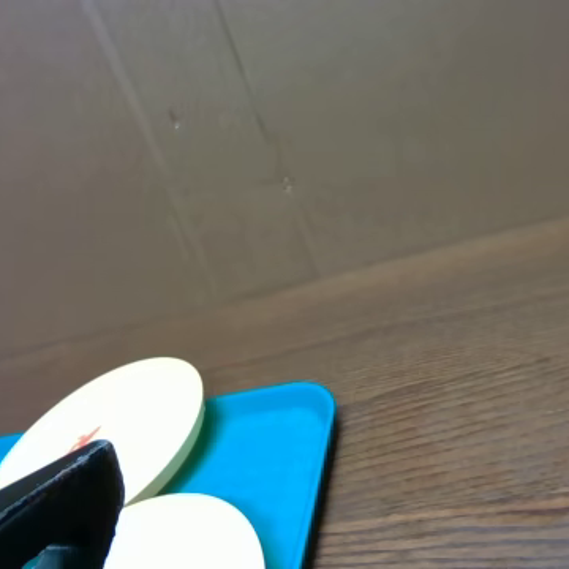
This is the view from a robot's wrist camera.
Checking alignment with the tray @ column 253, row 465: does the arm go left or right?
left
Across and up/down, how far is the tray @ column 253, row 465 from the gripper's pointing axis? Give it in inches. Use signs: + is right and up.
-3.3, -8.3
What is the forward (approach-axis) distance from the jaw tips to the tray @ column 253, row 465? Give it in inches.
8.5
